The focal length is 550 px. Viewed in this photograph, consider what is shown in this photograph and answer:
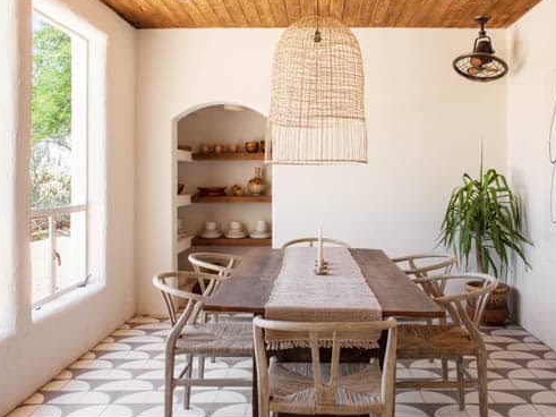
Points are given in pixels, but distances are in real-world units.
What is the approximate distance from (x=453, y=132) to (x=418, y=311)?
3.11 m

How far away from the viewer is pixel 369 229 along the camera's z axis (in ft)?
16.5

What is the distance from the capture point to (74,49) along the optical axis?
14.2ft

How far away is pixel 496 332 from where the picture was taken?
14.5ft

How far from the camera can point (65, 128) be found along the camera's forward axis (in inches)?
165

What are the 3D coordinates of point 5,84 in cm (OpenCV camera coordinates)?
(-148, -68, 311)

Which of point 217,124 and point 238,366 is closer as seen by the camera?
point 238,366

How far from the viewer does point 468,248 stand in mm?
4320

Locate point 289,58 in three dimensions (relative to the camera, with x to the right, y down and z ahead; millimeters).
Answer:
(66, -850, 3108)

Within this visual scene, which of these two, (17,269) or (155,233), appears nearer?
(17,269)

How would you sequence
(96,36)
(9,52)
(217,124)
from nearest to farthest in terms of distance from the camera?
(9,52) → (96,36) → (217,124)

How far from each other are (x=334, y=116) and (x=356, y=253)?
4.50ft

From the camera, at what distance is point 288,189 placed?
5082 mm

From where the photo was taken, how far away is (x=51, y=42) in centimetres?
392

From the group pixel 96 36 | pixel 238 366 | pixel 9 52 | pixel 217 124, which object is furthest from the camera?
pixel 217 124

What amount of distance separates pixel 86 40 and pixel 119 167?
1044 mm

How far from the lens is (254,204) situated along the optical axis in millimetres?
6200

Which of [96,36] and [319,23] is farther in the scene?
[96,36]

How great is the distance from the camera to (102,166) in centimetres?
448

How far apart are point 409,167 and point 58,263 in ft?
9.87

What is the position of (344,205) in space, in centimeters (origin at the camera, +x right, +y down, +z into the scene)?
(62, -3, 504)

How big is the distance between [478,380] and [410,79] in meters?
3.16

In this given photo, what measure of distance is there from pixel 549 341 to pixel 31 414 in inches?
137
